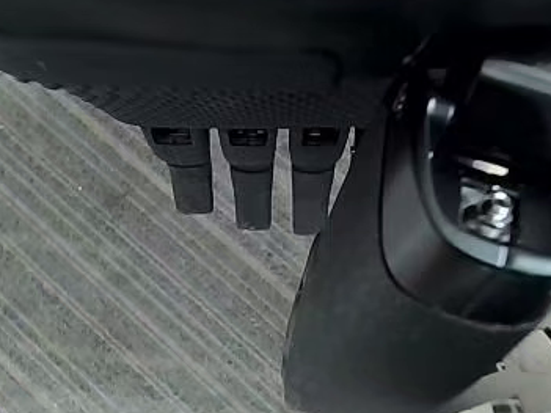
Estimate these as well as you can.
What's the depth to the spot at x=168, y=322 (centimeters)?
56.8 centimeters from the camera.
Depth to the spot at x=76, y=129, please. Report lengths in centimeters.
That's 62.6 centimeters.
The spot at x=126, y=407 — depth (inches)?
It's roughly 21.3 inches from the lens.
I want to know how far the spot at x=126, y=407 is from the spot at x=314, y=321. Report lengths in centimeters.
Around 53.4 centimeters, point to point.
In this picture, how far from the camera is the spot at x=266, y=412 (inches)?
21.4 inches, roughly.
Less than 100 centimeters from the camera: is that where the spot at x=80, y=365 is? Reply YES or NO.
YES
